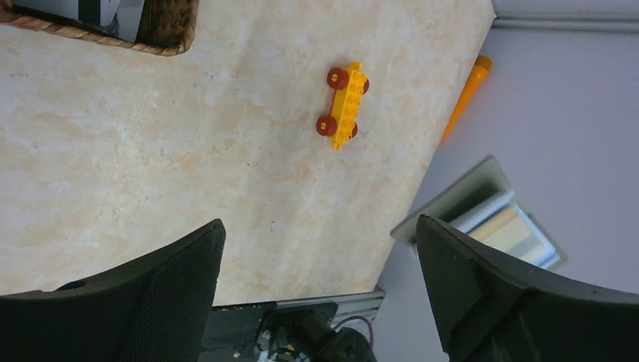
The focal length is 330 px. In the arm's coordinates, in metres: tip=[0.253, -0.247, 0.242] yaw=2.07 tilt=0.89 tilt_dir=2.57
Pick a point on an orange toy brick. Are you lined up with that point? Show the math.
Orange toy brick: at (336, 126)
Going straight down, the gripper lands at: (135, 120)
Gap right in the image ≈ 0.232 m
Gap up in the image ≈ -0.055 m
Image right, in the arm's axes = (cos(yaw), sin(yaw)) = (cos(2.07), sin(2.07)) = (-0.479, 0.878)
Image up, in the arm's axes = (-sin(yaw), cos(yaw)) = (-0.878, -0.479)
Move = gap right × image right + gap up × image up = 0.232 × (-0.479, 0.878) + (-0.055) × (-0.878, -0.479) = (-0.063, 0.230) m
New position = tip + move = (0.253, -0.247) + (-0.063, 0.230) = (0.190, -0.017) m
Length of the move = √((-0.063)² + 0.230²) = 0.238 m
Lined up (within 0.02 m)? 0.238 ≥ 0.02, so no
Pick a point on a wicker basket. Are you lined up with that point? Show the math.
Wicker basket: at (167, 23)
Going straight down, the gripper lands at: (135, 120)
Gap right in the image ≈ 0.029 m
Gap up in the image ≈ 0.078 m
Image right, in the arm's axes = (cos(yaw), sin(yaw)) = (cos(2.07), sin(2.07)) = (-0.479, 0.878)
Image up, in the arm's axes = (-sin(yaw), cos(yaw)) = (-0.878, -0.479)
Move = gap right × image right + gap up × image up = 0.029 × (-0.479, 0.878) + 0.078 × (-0.878, -0.479) = (-0.082, -0.012) m
New position = tip + move = (0.253, -0.247) + (-0.082, -0.012) = (0.171, -0.259) m
Length of the move = √((-0.082)² + (-0.012)²) = 0.083 m
Lined up (within 0.02 m)? 0.083 ≥ 0.02, so no
